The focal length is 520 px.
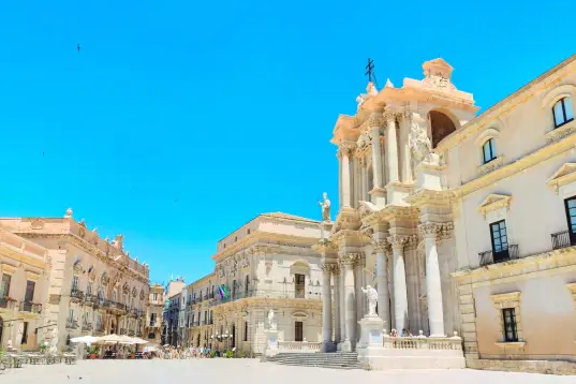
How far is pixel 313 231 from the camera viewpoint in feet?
159

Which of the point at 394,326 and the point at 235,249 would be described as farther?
the point at 235,249

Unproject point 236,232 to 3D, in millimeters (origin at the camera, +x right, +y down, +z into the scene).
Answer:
(-5183, 4038, 52302)

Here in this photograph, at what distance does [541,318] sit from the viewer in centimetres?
1733

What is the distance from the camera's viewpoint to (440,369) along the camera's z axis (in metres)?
20.1

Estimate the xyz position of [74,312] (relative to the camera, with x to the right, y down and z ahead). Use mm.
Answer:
(-16384, 9251, 39968)

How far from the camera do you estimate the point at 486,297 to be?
19.7 m

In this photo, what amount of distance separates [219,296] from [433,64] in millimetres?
30205

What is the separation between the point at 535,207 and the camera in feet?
59.0

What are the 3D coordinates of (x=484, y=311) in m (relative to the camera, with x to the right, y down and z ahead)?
(7.41, 4.51, 19.70)

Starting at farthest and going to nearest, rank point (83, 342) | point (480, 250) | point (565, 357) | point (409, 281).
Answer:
point (83, 342) > point (409, 281) > point (480, 250) > point (565, 357)

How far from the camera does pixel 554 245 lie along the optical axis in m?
17.1

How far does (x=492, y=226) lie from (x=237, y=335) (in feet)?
106

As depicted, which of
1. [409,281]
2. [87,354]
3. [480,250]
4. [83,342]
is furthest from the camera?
[87,354]

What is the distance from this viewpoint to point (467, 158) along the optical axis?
70.9ft

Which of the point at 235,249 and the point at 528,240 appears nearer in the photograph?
the point at 528,240

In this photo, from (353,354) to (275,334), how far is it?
36.8ft

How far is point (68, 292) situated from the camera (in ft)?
126

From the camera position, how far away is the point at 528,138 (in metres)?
18.7

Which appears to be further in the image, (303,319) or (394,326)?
(303,319)

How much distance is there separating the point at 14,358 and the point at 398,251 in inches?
753

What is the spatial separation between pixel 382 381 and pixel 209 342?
42.1m

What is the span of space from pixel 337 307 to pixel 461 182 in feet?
49.0
